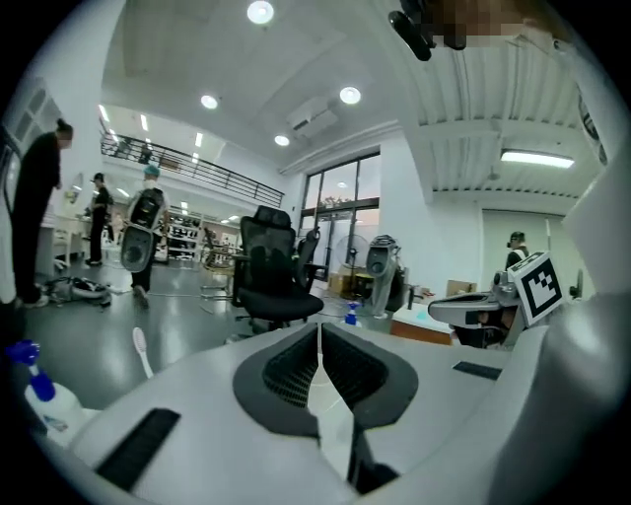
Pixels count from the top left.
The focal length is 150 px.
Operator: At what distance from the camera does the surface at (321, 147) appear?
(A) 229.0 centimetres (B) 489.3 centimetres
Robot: B
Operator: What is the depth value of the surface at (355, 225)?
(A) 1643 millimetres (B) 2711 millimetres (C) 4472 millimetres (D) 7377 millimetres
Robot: C
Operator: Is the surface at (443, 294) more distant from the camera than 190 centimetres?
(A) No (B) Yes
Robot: B
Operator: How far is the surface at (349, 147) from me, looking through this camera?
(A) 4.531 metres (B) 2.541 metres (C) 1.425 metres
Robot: A
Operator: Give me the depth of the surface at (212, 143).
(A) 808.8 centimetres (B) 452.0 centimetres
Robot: B
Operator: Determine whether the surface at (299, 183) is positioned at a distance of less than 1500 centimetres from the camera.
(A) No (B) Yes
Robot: B
